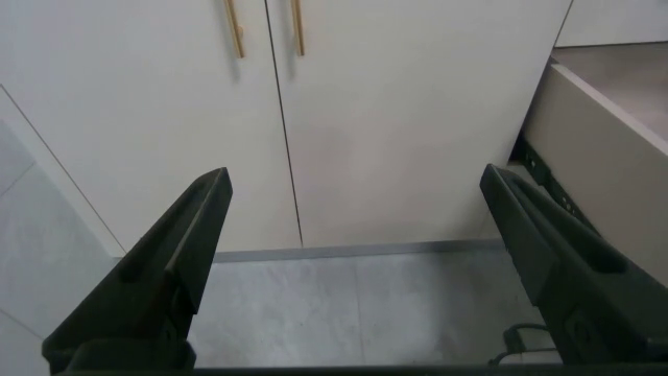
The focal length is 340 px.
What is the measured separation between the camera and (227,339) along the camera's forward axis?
0.73m

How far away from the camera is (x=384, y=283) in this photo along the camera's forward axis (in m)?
0.82

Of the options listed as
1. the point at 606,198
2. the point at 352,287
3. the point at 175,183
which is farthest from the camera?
the point at 352,287

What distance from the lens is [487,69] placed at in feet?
1.69

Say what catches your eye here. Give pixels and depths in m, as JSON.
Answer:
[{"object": "pulled-out drawer", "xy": [585, 136], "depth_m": 0.475}]

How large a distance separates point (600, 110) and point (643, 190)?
0.12 metres

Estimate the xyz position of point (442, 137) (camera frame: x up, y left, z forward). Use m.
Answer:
(0.094, -0.193, 0.597)

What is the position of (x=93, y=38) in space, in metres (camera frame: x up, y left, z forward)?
(0.197, 0.305, 0.439)

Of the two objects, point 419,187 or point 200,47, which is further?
point 419,187

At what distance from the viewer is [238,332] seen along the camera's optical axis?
29.06 inches

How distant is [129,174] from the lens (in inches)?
23.34

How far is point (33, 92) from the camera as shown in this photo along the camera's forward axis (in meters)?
0.48

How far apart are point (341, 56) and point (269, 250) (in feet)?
1.65

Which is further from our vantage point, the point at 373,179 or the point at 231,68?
the point at 373,179

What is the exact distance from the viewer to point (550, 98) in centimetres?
54.0

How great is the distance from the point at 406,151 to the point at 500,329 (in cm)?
45.3

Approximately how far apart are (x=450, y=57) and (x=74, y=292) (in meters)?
0.76

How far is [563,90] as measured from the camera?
0.51 m
